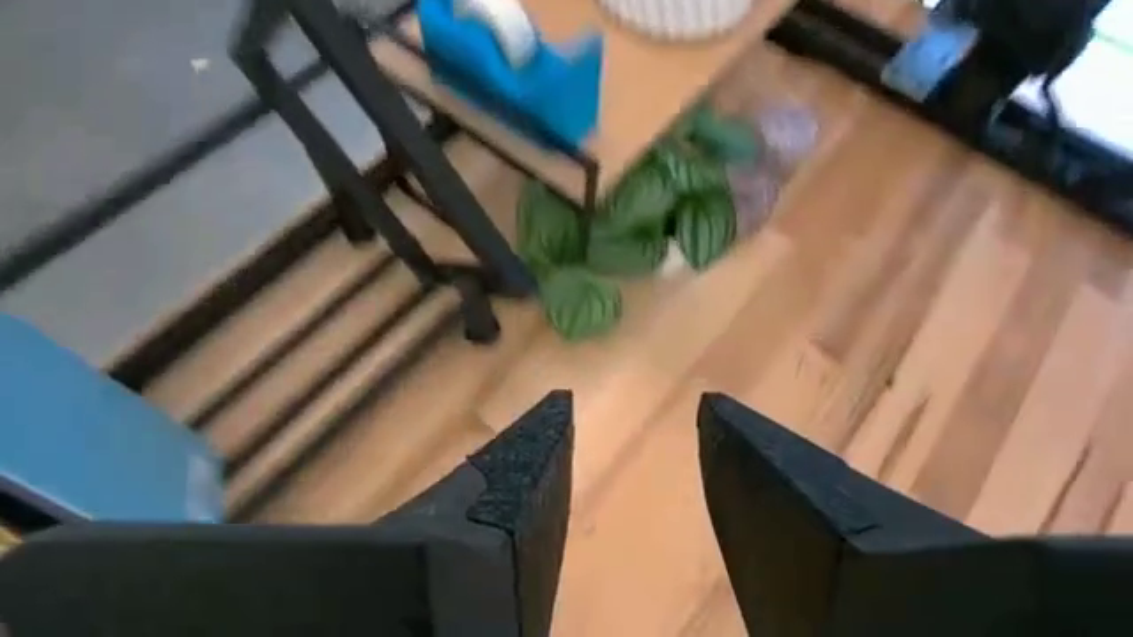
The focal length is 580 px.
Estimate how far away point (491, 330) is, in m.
0.454
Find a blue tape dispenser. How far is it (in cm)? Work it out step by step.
Pixel: (528, 80)
Endpoints: (422, 29), (596, 98)
Apparent size = √((596 − 422)² + (98 − 29)²) = 187 px
Physical size ≈ 10.7 cm
Depth = focal length × physical size ÷ apparent size = 580 × 10.7 ÷ 187 = 33.2 cm
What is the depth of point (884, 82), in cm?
60.0
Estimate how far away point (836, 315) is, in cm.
49.3
